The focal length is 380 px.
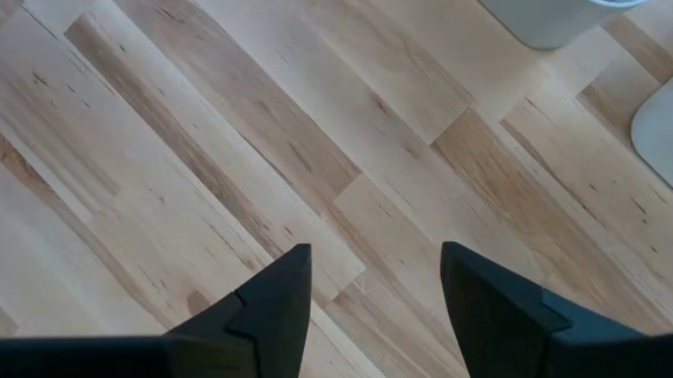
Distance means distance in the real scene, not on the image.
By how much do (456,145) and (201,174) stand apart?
0.597ft

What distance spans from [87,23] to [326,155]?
207mm

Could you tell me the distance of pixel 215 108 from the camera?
274mm

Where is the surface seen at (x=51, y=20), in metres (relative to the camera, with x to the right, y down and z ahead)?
(-0.215, -0.127, 0.287)

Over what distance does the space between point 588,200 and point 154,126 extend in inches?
12.13

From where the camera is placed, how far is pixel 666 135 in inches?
9.23

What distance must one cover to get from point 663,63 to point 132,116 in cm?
36.7

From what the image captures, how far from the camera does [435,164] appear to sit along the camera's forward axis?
10.10 inches

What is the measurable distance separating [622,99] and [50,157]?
0.410m

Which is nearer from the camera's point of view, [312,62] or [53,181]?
[312,62]

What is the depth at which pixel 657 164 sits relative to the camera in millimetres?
236

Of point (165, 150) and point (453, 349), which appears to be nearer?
point (453, 349)

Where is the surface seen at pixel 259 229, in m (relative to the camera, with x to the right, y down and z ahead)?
(-0.055, 0.029, 0.270)

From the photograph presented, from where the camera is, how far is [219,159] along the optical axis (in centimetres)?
27.3

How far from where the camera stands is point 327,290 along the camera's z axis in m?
0.265

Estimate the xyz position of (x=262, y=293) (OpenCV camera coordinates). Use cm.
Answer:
(-1.4, 2.1, 7.4)

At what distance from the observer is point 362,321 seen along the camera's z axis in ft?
0.860

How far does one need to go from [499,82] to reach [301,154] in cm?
14.4

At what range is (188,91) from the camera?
27.6 cm

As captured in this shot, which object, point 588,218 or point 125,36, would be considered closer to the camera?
point 588,218

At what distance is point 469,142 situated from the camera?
0.833 ft
